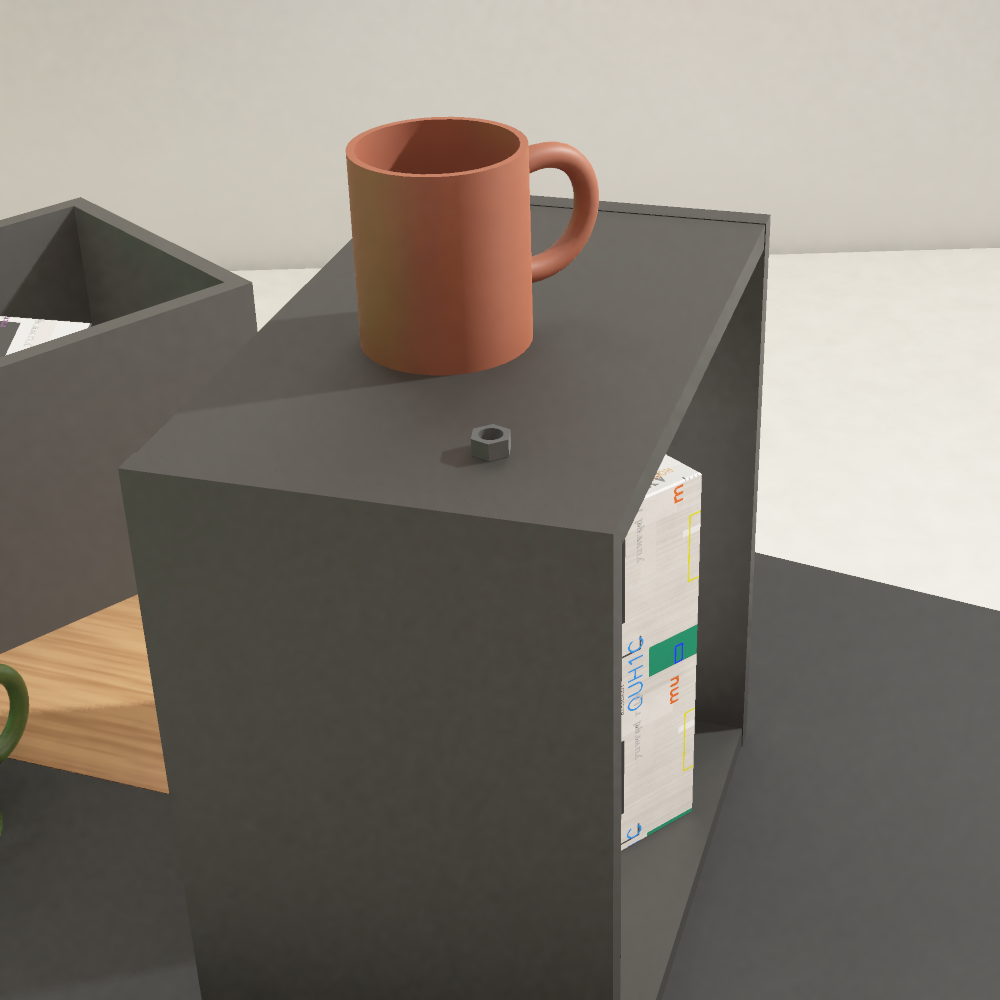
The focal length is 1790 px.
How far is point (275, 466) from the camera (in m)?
0.606
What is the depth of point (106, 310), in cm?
117.8
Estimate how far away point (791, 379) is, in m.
3.369
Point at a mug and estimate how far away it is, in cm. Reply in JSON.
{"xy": [454, 240], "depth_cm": 63.7}
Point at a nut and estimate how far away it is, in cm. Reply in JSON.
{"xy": [490, 442], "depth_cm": 60.2}
